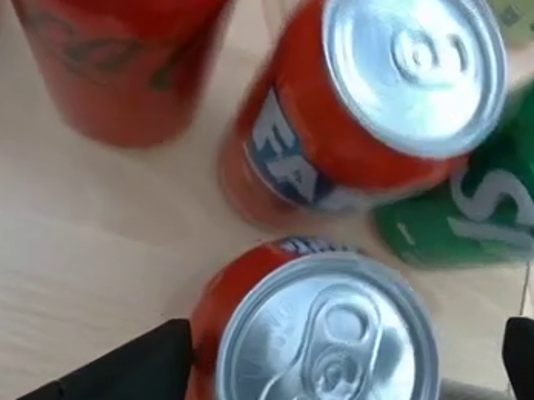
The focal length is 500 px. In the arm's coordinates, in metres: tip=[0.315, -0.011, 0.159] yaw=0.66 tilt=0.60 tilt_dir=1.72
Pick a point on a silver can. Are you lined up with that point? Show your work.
Silver can: pixel (327, 368)
Where the gripper would land, going straight down: (347, 336)
Error right in the picture ≈ -0.006 m
Error up in the picture ≈ -0.007 m
Picture right, in the arm's axes = (cos(yaw), sin(yaw)) = (cos(0.66), sin(0.66)) = (0.790, 0.613)
Picture up, in the arm's axes = (-sin(yaw), cos(yaw)) = (-0.613, 0.790)
Move = error right * picture right + error up * picture up = -0.006 * (0.790, 0.613) + (-0.007) * (-0.613, 0.790) = (0.000, -0.009) m
Goal = tip + move = (0.315, -0.011) + (0.000, -0.009) = (0.315, -0.020) m
Length of the move = sqrt(0.000^2 + (-0.009)^2) = 0.009 m
Lined up (within 0.02 m)? 0.009 < 0.02, so yes
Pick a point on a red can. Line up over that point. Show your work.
Red can: pixel (123, 26)
Where the gripper would land, going straight down: (347, 336)
Error right in the picture ≈ -0.053 m
Error up in the picture ≈ 0.073 m
Picture right, in the arm's axes = (cos(yaw), sin(yaw)) = (cos(0.66), sin(0.66)) = (0.790, 0.613)
Picture up, in the arm's axes = (-sin(yaw), cos(yaw)) = (-0.613, 0.790)
Move = error right * picture right + error up * picture up = -0.053 * (0.790, 0.613) + 0.073 * (-0.613, 0.790) = (-0.087, 0.025) m
Goal = tip + move = (0.315, -0.011) + (-0.087, 0.025) = (0.228, 0.014) m
Length of the move = sqrt((-0.087)^2 + 0.025^2) = 0.091 m
Lined up before the move (within 0.02 m)? 0.091 >= 0.02, so no
